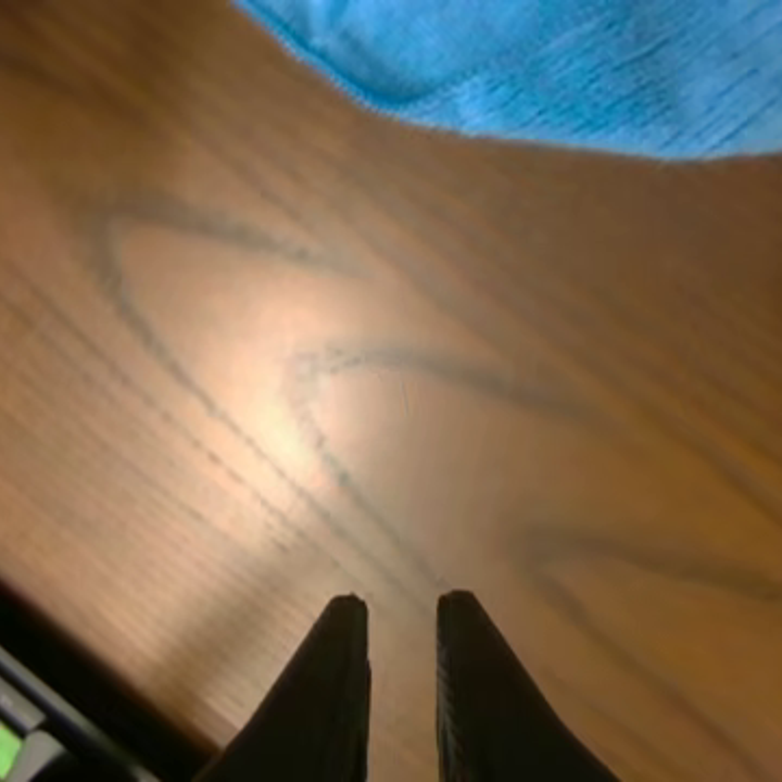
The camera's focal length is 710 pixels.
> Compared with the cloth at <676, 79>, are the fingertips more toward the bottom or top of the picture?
The fingertips are nearer the bottom of the picture than the cloth at <676, 79>.
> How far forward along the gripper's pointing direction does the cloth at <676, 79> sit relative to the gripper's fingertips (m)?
Around 0.124m forward.
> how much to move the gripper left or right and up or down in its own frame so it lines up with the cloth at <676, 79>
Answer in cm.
Move 7.1cm right and 6.9cm up.
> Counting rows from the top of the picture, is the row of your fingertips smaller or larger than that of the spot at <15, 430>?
The row number is larger for the fingertips.
